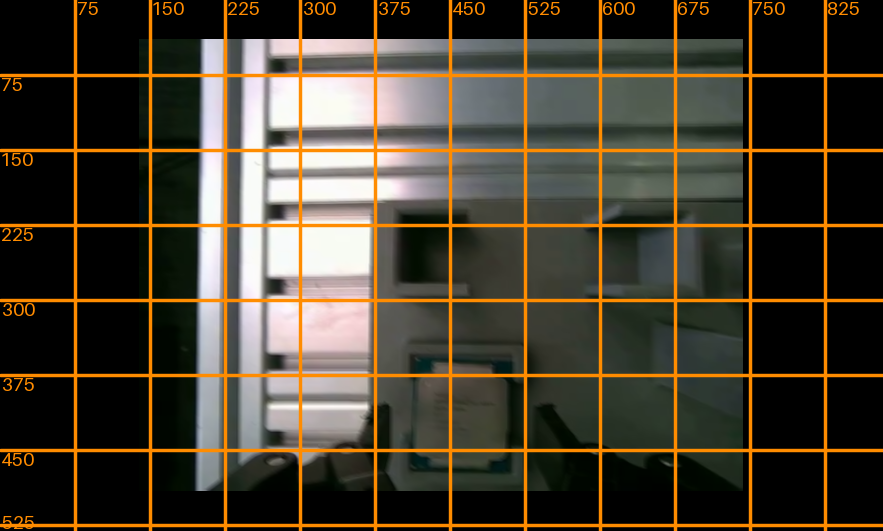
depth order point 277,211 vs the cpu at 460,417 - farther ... point 277,211
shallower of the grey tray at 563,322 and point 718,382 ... point 718,382
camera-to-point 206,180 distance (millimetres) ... 199
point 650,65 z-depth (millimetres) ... 198
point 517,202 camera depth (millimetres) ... 191
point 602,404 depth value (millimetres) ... 185
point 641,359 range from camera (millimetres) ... 186
